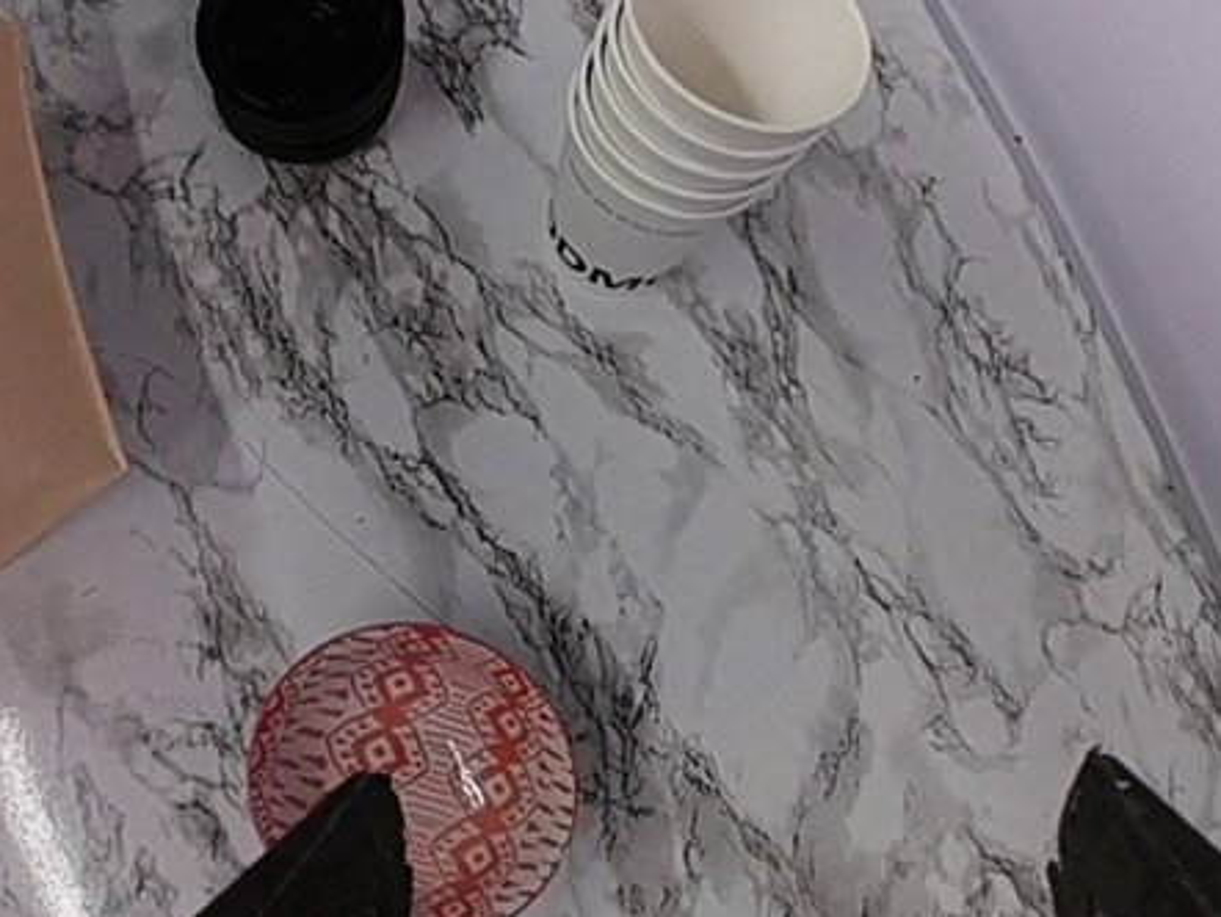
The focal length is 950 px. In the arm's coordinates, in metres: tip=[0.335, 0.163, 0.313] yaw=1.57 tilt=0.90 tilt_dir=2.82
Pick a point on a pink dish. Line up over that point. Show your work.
Pink dish: at (421, 705)
Going straight down, the gripper lands at: (459, 738)
Gap right in the image ≈ -0.015 m
Gap up in the image ≈ 0.012 m
Image right, in the arm's axes = (cos(yaw), sin(yaw)) = (cos(1.57), sin(1.57)) = (0.001, 1.000)
Image up, in the arm's axes = (-sin(yaw), cos(yaw)) = (-1.000, 0.001)
Move = gap right · image right + gap up · image up = -0.015 · (0.001, 1.000) + 0.012 · (-1.000, 0.001) = (-0.012, -0.015) m
Target = tip + move = (0.335, 0.163) + (-0.012, -0.015) = (0.323, 0.148) m
Distance to move = √((-0.012)² + (-0.015)²) = 0.019 m
Already lined up (within 0.02 m)? 0.019 < 0.02, so yes
